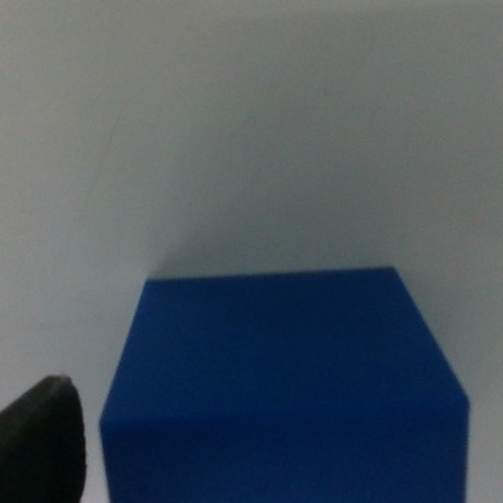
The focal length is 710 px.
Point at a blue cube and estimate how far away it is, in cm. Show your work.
Pixel: (285, 414)
Opposite edges: (109, 396), (464, 396)
Apparent size = 464 − 109 = 355 px
Actual size ≈ 5.0 cm
Distance from the camera = focal length × actual size / apparent size = 710 × 5.0 / 355 = 10.0 cm
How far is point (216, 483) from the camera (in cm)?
9.7
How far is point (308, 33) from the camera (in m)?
0.131
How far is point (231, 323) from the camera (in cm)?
12.2
